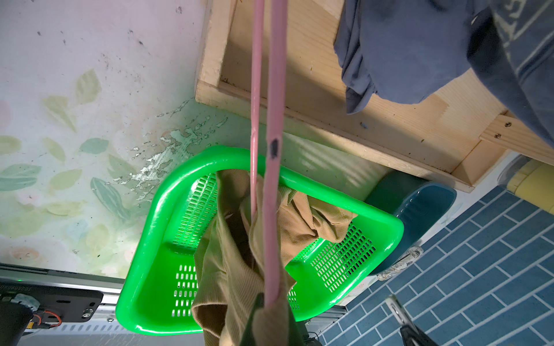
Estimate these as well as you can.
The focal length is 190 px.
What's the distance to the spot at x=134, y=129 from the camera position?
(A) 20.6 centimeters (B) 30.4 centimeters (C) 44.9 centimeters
(A)
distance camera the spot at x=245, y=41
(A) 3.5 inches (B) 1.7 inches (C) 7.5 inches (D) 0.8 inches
(C)
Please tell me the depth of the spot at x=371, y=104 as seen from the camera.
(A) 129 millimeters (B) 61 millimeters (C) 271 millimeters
(C)
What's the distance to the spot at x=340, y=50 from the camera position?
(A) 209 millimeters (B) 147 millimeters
(A)
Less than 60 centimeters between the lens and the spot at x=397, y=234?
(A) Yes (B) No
(A)
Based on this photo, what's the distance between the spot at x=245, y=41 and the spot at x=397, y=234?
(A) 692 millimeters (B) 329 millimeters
(B)
